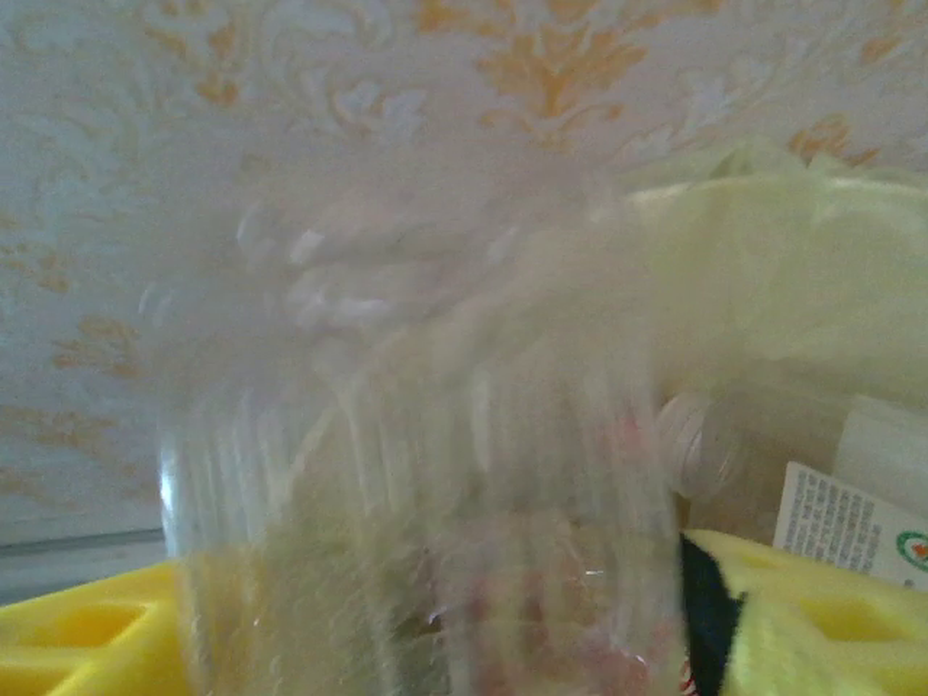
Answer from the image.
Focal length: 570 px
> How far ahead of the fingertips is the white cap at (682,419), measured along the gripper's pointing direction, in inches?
4.6 inches.
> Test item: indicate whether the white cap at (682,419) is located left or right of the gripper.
Right.
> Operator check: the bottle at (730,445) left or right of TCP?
Right.
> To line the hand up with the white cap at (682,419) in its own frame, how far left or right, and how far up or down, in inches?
Right 3.3 inches / down 1.9 inches.
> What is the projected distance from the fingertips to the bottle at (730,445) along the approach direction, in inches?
4.2 inches.
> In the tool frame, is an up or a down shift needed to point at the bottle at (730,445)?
Down.
